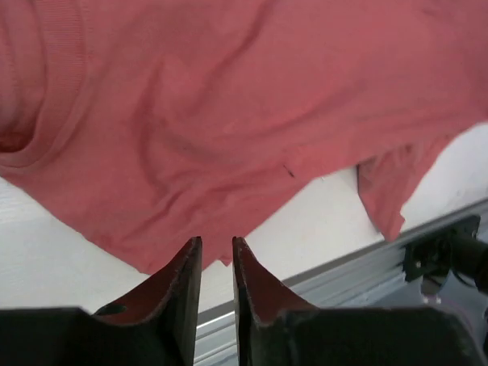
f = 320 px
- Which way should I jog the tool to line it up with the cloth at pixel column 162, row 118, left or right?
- I'm going with left.
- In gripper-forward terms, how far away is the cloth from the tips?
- Approx. 4.7 inches.
